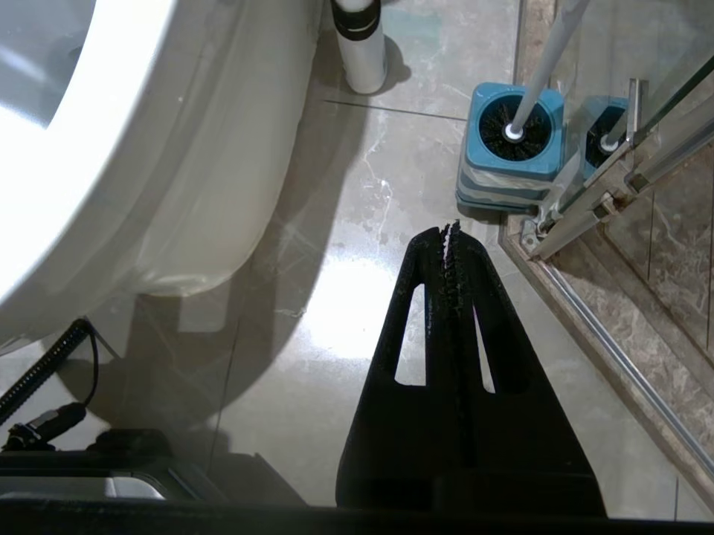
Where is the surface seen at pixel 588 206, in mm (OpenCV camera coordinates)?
(181, -48, 367)

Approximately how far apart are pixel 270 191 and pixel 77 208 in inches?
14.88

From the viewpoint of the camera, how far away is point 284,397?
1.860 ft

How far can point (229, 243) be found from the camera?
55.4 cm

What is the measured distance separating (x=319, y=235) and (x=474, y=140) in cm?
23.0

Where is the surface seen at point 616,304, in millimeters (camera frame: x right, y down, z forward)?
(283, 40, 508)

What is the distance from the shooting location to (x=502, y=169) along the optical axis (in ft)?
1.43

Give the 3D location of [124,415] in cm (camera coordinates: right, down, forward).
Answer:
(-26.9, 17.2, 58.2)

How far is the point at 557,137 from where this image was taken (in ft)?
1.43

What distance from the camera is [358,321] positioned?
0.57 metres

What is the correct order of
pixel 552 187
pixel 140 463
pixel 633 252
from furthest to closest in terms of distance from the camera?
1. pixel 633 252
2. pixel 552 187
3. pixel 140 463

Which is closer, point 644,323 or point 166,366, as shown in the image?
point 644,323

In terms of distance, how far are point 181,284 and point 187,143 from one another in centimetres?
25.7

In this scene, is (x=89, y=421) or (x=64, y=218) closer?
(x=64, y=218)

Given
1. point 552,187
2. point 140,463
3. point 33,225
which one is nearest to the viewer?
point 33,225

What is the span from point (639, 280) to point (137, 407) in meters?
0.60

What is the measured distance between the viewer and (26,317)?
0.26 meters

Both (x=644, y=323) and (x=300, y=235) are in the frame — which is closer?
(x=644, y=323)

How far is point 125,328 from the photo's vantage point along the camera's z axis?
601mm

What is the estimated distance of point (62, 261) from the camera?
253 mm

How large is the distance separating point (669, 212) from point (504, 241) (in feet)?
0.65

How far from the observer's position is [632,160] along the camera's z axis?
286 millimetres

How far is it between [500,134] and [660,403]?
1.079 ft
